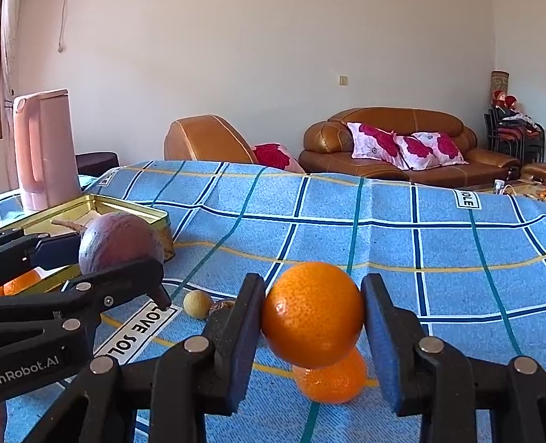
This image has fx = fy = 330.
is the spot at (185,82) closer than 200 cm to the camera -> No
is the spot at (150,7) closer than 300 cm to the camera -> Yes
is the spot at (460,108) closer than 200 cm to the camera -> No
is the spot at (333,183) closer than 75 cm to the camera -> Yes
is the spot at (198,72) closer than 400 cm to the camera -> Yes
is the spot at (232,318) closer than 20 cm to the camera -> Yes
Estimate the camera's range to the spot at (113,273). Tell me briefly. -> Estimated at 14 cm.
